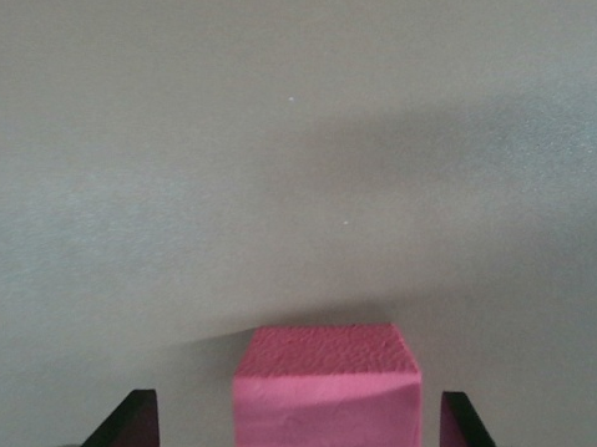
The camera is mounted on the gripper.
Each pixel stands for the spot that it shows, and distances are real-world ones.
What's the spatial distance between the spot at (520, 404) and the spot at (74, 10)? roughly 25.0 centimetres
How far is the spot at (24, 85) from me, looking through this camera? roughly 20.5 centimetres
What depth would a depth sensor at the camera report for the spot at (64, 161)? roughly 20.6 centimetres
distance camera the spot at (65, 72) roughly 20.4 centimetres
What's the distance from my viewpoint to the spot at (520, 404)? roughly 20.4 centimetres
